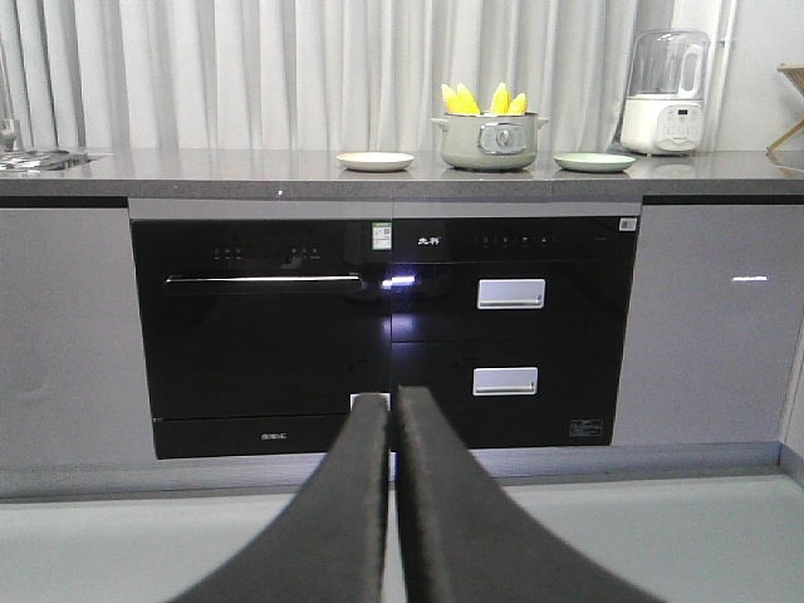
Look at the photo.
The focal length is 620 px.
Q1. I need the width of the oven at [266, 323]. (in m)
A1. 0.574m.

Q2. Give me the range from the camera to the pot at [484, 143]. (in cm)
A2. 148.6cm.

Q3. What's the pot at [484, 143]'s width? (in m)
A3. 0.129m.

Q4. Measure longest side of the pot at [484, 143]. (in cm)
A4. 22.6cm.

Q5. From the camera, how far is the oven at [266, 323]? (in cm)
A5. 148.5cm.

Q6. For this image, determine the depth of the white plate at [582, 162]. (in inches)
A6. 60.6in.

